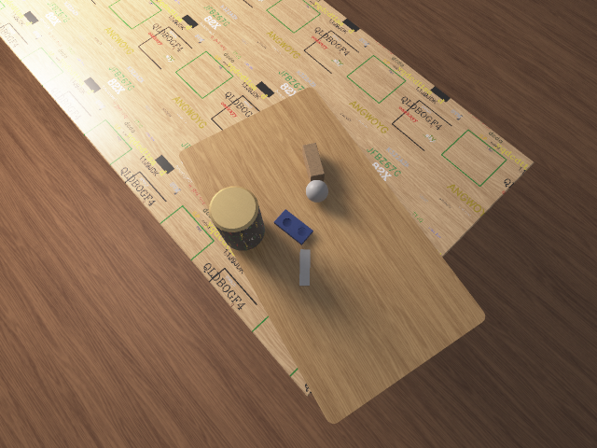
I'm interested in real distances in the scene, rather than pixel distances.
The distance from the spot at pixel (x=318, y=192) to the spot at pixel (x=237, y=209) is 16cm.
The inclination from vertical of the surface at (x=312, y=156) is 89 deg.
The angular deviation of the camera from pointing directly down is 20 deg.
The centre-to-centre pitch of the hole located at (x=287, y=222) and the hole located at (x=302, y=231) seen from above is 3cm.
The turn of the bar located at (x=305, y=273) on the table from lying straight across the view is 89 deg.
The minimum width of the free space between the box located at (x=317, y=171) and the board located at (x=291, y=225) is 7cm.
